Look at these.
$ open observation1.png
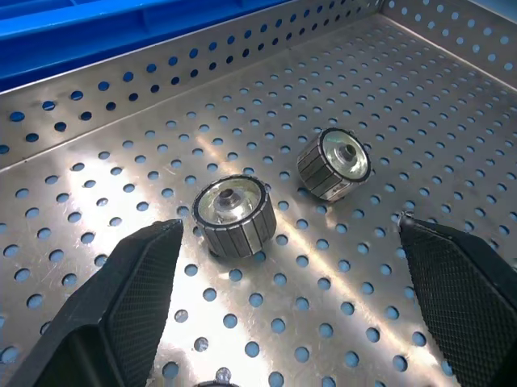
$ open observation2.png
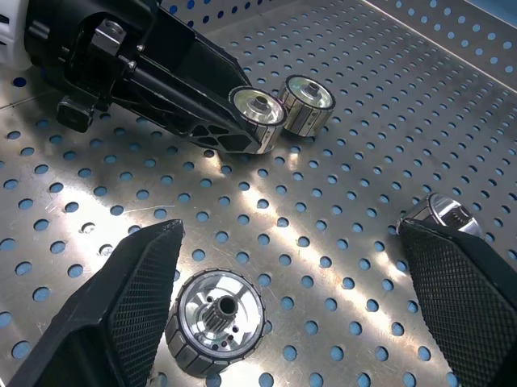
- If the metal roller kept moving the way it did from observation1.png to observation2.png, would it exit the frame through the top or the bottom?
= the top
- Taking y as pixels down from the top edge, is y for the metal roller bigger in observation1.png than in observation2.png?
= yes
